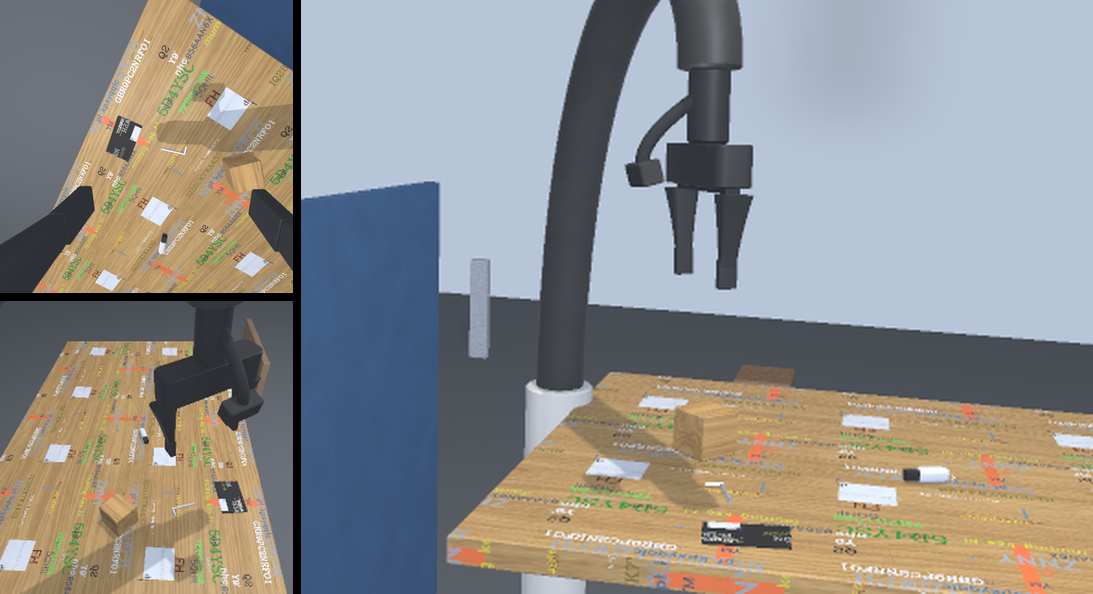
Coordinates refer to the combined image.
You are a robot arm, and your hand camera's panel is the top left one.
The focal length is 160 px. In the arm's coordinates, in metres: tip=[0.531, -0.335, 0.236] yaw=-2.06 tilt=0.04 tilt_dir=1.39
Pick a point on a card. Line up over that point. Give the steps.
Card: at (123, 138)
Spot straight below the gripper: (174, 133)
Error right in the image ~ -0.107 m
Error up in the image ~ -0.012 m
Image right, in the arm's axes = (cos(yaw), sin(yaw)) = (cos(-2.06), sin(-2.06)) = (-0.470, -0.883)
Image up, in the arm's axes = (-sin(yaw), cos(yaw)) = (0.883, -0.470)
Move = error right * image right + error up * image up = -0.107 * (-0.470, -0.883) + (-0.012) * (0.883, -0.470) = (0.040, 0.100) m
Goal = tip + move = (0.531, -0.335) + (0.040, 0.100) = (0.571, -0.235) m
Length of the move = sqrt(0.040**2 + 0.100**2) = 0.108 m
Lined up already (within 0.02 m)? 0.108 >= 0.02, so no
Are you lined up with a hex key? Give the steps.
Hex key: at (175, 151)
Spot straight below the gripper: (174, 133)
Error right in the image ~ 0.002 m
Error up in the image ~ -0.038 m
Image right, in the arm's axes = (cos(yaw), sin(yaw)) = (cos(-2.06), sin(-2.06)) = (-0.470, -0.883)
Image up, in the arm's axes = (-sin(yaw), cos(yaw)) = (0.883, -0.470)
Move = error right * image right + error up * image up = 0.002 * (-0.470, -0.883) + (-0.038) * (0.883, -0.470) = (-0.034, 0.016) m
Goal = tip + move = (0.531, -0.335) + (-0.034, 0.016) = (0.497, -0.319) m
Length of the move = sqrt((-0.034)**2 + 0.016**2) = 0.038 m
Lined up (within 0.02 m)? 0.038 >= 0.02, so no
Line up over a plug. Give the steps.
Plug: at (163, 243)
Spot straight below the gripper: (174, 133)
Error right in the image ~ -0.022 m
Error up in the image ~ -0.265 m
Image right, in the arm's axes = (cos(yaw), sin(yaw)) = (cos(-2.06), sin(-2.06)) = (-0.470, -0.883)
Image up, in the arm's axes = (-sin(yaw), cos(yaw)) = (0.883, -0.470)
Move = error right * image right + error up * image up = -0.022 * (-0.470, -0.883) + (-0.265) * (0.883, -0.470) = (-0.224, 0.144) m
Goal = tip + move = (0.531, -0.335) + (-0.224, 0.144) = (0.307, -0.191) m
Length of the move = sqrt((-0.224)**2 + 0.144**2) = 0.266 m
Lined up already (within 0.02 m)? 0.266 >= 0.02, so no
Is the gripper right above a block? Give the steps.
Block: at (243, 172)
Spot straight below the gripper: (174, 133)
Error right in the image ~ 0.123 m
Error up in the image ~ -0.058 m
Image right, in the arm's axes = (cos(yaw), sin(yaw)) = (cos(-2.06), sin(-2.06)) = (-0.470, -0.883)
Image up, in the arm's axes = (-sin(yaw), cos(yaw)) = (0.883, -0.470)
Move = error right * image right + error up * image up = 0.123 * (-0.470, -0.883) + (-0.058) * (0.883, -0.470) = (-0.109, -0.081) m
Goal = tip + move = (0.531, -0.335) + (-0.109, -0.081) = (0.422, -0.416) m
Length of the move = sqrt((-0.109)**2 + (-0.081)**2) = 0.136 m
Lined up (within 0.02 m)? 0.136 >= 0.02, so no
